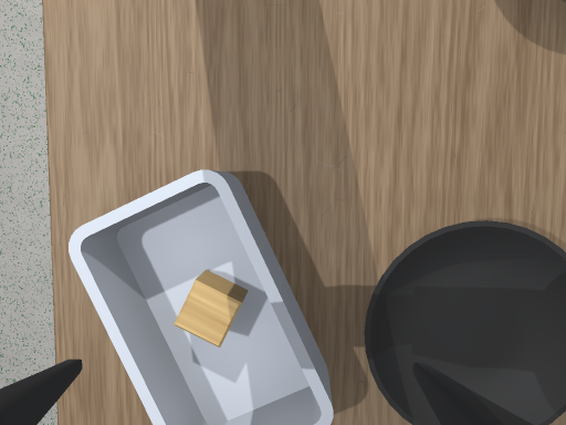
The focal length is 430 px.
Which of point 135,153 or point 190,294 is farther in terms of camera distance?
point 135,153

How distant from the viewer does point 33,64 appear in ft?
3.853

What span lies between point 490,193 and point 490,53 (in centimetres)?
7.9

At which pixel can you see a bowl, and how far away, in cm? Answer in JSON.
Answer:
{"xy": [473, 320], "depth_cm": 24.9}

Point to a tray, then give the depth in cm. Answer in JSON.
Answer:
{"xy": [156, 286], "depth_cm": 25.8}

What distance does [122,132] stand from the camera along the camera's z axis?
25.5 cm

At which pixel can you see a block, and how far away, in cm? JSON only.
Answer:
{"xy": [210, 308], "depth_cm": 22.8}

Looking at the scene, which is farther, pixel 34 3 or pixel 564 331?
pixel 34 3

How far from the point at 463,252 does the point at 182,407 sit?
18.4 centimetres

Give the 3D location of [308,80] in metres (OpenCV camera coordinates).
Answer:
(0.015, -0.077, 0.247)

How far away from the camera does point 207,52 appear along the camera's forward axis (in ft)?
0.816

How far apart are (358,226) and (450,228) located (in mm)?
52

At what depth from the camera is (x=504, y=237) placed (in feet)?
0.758

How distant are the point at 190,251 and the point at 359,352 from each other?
11.9 cm

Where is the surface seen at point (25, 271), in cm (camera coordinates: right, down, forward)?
(-73.8, 17.0, 122.1)

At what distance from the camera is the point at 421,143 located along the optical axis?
9.72 inches

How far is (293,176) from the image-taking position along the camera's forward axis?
9.92 inches

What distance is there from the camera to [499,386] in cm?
24.8

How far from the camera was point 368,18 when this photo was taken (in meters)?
0.243

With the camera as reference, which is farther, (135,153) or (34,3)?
(34,3)
